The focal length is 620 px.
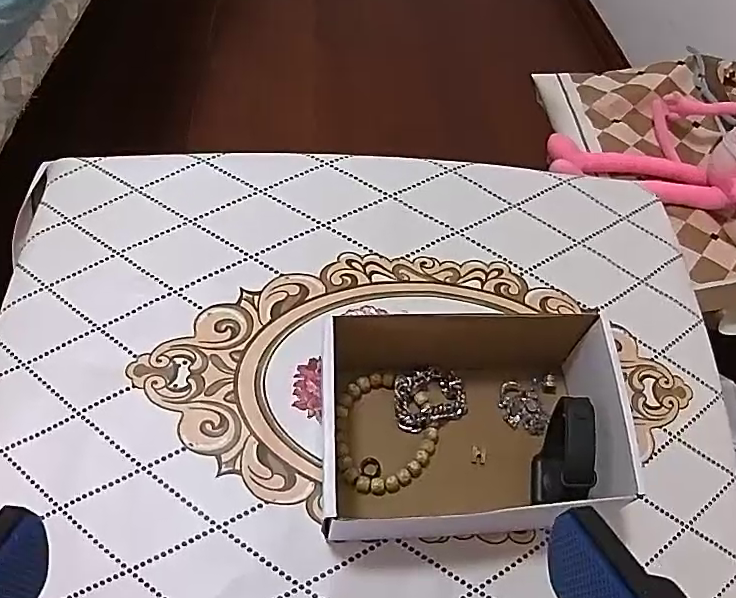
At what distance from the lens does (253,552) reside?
340mm

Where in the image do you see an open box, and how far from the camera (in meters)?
[616,399], 0.342 meters

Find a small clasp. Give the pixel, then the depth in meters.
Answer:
[479,457], 0.384 meters

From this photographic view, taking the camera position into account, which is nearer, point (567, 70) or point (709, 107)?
point (709, 107)

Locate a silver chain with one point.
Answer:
(428, 399)

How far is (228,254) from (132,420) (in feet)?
0.480

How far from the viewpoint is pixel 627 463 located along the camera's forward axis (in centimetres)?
32.5

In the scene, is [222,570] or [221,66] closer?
[222,570]

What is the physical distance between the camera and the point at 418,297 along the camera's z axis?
44.9cm

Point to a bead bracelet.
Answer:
(386, 434)

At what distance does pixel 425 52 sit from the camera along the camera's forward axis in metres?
1.351

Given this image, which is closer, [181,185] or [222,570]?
[222,570]

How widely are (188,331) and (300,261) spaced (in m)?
0.099

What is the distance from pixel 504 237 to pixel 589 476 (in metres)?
0.215

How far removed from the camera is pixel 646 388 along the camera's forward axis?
42.3 centimetres

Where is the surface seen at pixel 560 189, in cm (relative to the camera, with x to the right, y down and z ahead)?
(17.2, -9.7, 52.2)

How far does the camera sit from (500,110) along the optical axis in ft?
4.130

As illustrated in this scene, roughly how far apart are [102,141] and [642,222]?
101.1cm

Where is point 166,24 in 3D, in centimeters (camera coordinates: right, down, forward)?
(-47.9, -68.9, 135.5)

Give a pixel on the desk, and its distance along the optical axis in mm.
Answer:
[191,554], 335 mm

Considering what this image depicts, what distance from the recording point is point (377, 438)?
38.6cm

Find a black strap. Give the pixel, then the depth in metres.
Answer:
(568, 449), 0.339 metres

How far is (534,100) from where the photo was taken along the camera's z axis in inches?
50.83
